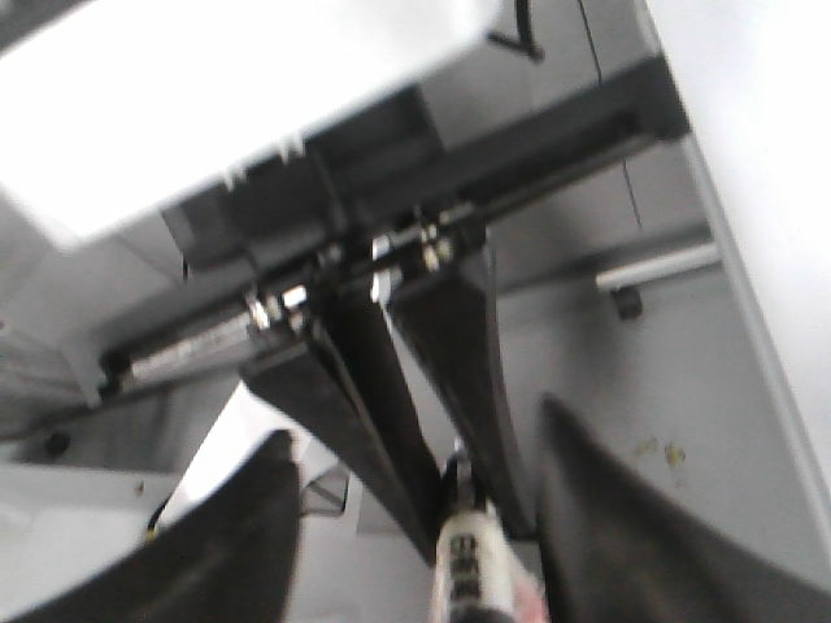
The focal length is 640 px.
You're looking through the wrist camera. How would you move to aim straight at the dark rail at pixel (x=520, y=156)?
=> Approximately 19 mm to the right and 51 mm up.
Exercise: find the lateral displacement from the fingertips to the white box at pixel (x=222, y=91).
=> 34 mm to the left or so.
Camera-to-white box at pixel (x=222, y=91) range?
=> Roughly 105 mm from the viewpoint.
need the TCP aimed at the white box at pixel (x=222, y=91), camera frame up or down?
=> Up, in the camera frame.
